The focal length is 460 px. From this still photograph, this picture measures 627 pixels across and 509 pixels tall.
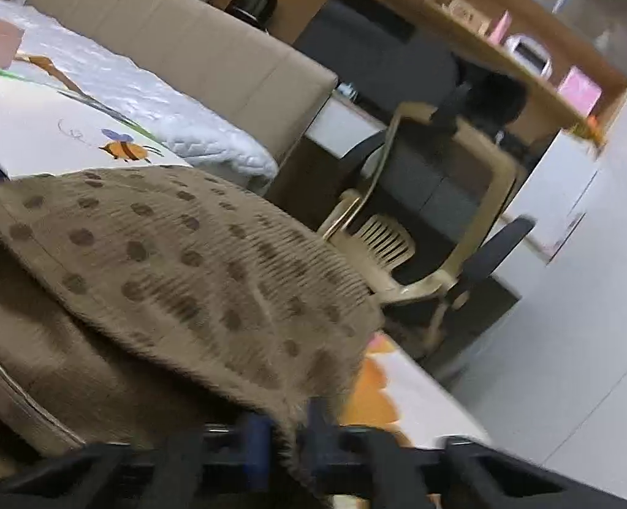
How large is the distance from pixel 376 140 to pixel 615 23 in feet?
4.513

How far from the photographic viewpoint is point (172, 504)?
0.060 meters

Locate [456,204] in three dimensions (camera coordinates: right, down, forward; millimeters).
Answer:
(444, -159, 1374)

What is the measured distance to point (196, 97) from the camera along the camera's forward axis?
1.430 metres

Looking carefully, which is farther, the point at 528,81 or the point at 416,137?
the point at 528,81

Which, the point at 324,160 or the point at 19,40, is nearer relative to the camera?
the point at 19,40

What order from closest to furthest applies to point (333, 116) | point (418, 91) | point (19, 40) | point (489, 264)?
1. point (19, 40)
2. point (489, 264)
3. point (333, 116)
4. point (418, 91)

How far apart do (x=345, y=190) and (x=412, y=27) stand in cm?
83.7

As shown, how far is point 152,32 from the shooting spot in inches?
56.57

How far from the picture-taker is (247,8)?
177.6 cm

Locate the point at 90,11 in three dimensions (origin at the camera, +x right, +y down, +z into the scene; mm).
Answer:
(-843, -977, 1462)

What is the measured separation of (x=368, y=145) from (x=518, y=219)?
1.727 ft

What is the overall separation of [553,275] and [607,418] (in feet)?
2.313

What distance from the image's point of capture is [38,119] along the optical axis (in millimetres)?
386

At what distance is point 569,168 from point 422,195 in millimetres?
571

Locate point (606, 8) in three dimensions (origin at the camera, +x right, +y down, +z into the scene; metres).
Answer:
(1.319, -1.144, 1.537)

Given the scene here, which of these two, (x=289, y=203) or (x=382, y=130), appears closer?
(x=382, y=130)

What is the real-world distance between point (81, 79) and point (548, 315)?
4.161 feet

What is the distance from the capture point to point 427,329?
117.0 cm

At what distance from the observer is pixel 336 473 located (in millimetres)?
85

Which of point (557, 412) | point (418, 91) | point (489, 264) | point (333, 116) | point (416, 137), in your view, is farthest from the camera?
point (418, 91)

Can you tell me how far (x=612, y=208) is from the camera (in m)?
1.142

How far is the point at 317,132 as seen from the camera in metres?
1.470
